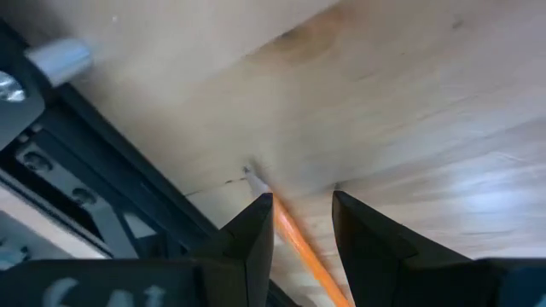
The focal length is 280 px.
(1) If a bug swapped left and right in a detector, which object would it wrongly call the right one, the black frame rail at [102, 170] or the orange pencil at [299, 246]?
Solution: The black frame rail
(2) Pushed sideways the long way to the frame's border, which border does the black frame rail at [102, 170] hit, left or right?
Solution: Right
